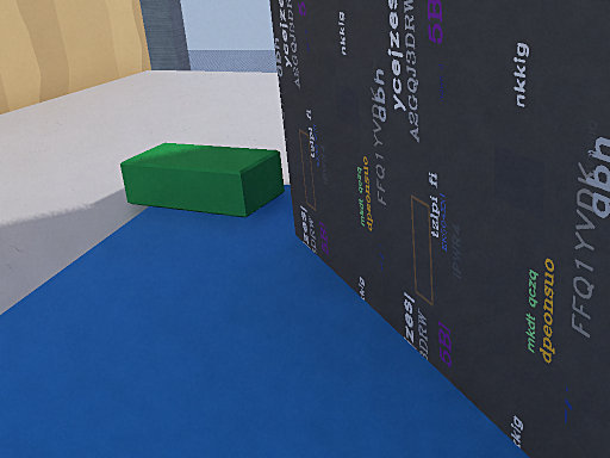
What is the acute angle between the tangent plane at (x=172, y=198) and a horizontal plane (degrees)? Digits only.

90

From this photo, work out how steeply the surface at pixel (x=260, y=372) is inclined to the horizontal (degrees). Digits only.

0

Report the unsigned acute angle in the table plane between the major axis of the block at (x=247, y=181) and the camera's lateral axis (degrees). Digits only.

29

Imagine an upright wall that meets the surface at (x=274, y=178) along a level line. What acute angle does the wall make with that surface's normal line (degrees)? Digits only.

90

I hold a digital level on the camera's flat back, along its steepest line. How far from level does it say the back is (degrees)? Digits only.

68

